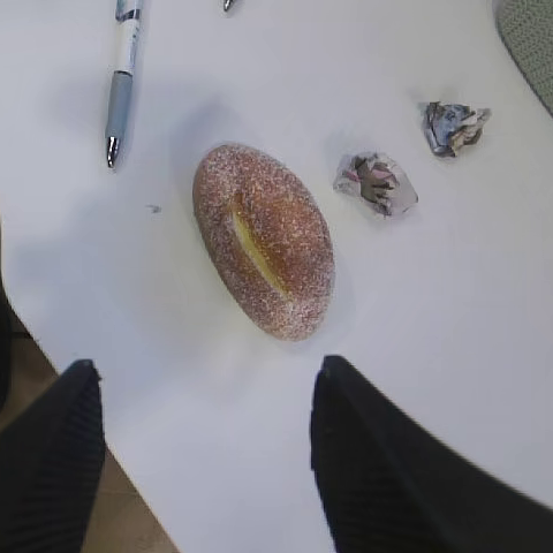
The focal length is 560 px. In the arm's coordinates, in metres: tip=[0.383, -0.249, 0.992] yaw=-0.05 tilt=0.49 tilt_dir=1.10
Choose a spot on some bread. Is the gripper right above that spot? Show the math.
Bread: pixel (263, 227)
Where the gripper would land: (119, 307)
Gap right in the picture ≈ 0.067 m
Gap up in the picture ≈ 0.043 m
Picture right, in the arm's axes = (cos(yaw), sin(yaw)) = (cos(-0.05), sin(-0.05)) = (0.999, -0.050)
Picture up, in the arm's axes = (-sin(yaw), cos(yaw)) = (0.050, 0.999)
Move = gap right × picture right + gap up × picture up = 0.067 × (0.999, -0.050) + 0.043 × (0.050, 0.999) = (0.069, 0.040) m
New position = tip + move = (0.383, -0.249) + (0.069, 0.040) = (0.452, -0.209) m
Distance to move = √(0.069² + 0.040²) = 0.080 m
Lined up (within 0.02 m)? 0.080 ≥ 0.02, so no
